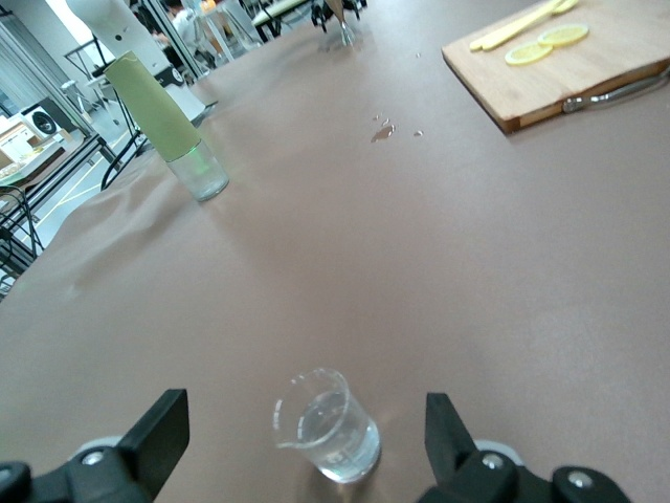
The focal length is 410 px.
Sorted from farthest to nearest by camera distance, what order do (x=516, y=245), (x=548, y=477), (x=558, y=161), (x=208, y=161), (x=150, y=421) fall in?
1. (x=208, y=161)
2. (x=558, y=161)
3. (x=516, y=245)
4. (x=548, y=477)
5. (x=150, y=421)

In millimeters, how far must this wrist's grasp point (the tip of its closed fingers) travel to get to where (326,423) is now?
110

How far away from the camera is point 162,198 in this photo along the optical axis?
0.784 m

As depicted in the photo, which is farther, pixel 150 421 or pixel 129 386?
pixel 129 386

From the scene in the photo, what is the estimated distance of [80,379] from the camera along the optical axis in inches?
17.65

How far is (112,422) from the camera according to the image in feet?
1.231

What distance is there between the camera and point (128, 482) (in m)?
0.096

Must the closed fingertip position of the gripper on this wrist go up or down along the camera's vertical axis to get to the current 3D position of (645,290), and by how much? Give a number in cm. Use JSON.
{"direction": "up", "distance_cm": 3.6}

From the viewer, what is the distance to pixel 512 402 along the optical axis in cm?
24.0

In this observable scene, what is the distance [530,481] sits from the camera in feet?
0.339

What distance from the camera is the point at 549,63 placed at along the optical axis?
49.1 centimetres

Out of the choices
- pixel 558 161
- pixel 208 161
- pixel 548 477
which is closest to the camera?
pixel 548 477

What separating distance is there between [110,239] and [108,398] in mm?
421

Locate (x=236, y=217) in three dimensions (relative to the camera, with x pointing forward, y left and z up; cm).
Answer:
(58.5, 14.7, 5.2)

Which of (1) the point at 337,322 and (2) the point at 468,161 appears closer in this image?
(1) the point at 337,322

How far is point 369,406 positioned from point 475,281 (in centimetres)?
12.7

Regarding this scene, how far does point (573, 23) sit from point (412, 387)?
0.553 meters

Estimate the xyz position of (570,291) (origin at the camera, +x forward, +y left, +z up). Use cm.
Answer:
(27.7, -16.0, -2.7)

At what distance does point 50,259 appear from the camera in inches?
31.48

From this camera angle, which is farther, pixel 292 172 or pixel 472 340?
pixel 292 172

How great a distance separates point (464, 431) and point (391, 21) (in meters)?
1.138

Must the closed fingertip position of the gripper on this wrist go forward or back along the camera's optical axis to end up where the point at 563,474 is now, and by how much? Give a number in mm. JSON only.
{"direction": "back", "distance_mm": 65}

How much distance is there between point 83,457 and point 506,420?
8.43 inches

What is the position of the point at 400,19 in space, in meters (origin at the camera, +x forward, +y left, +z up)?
(1.021, -0.160, 0.594)

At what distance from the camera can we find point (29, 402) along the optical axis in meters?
0.457

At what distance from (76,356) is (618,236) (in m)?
0.575

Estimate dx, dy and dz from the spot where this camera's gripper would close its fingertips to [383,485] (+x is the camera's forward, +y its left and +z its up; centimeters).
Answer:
(7.3, -3.8, -7.7)
